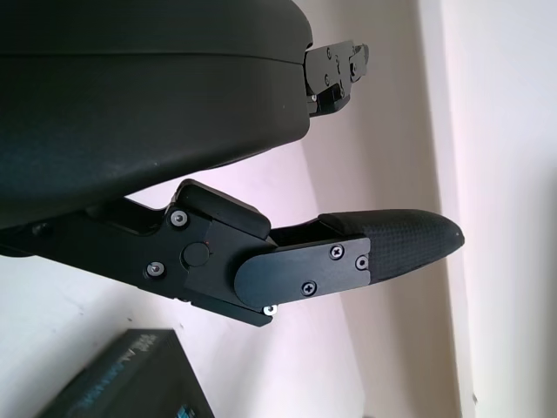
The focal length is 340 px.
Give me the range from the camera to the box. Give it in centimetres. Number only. 15.4
